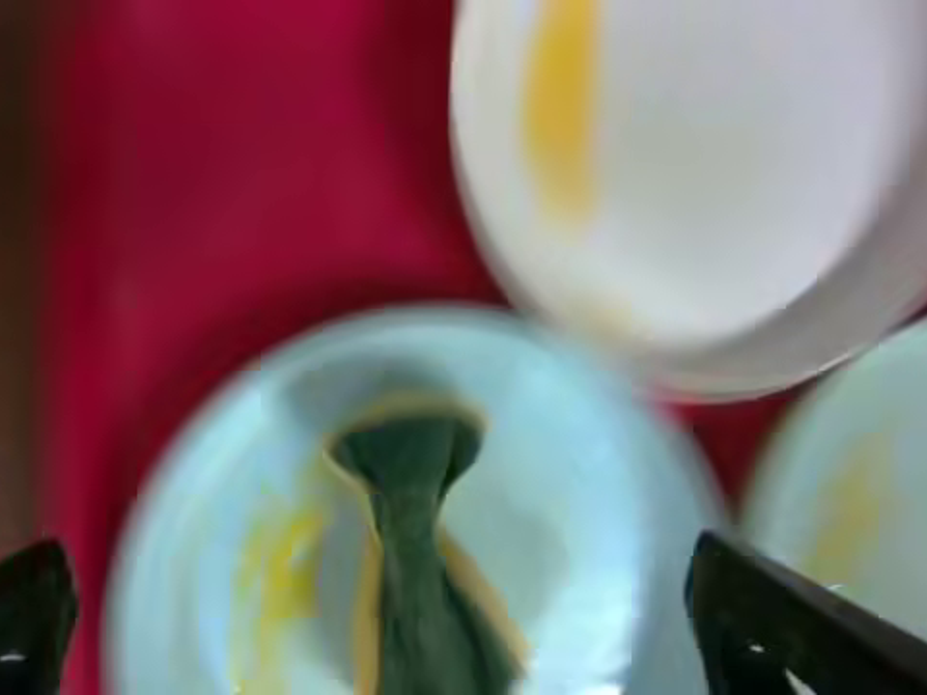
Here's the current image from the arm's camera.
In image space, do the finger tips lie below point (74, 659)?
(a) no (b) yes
(a) no
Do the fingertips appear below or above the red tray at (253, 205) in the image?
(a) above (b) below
(b) below
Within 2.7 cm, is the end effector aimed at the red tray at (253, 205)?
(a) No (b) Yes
(a) No
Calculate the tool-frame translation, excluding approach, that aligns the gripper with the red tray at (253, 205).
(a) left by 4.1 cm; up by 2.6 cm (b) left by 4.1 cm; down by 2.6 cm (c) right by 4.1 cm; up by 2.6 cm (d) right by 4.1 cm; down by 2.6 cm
(a) left by 4.1 cm; up by 2.6 cm
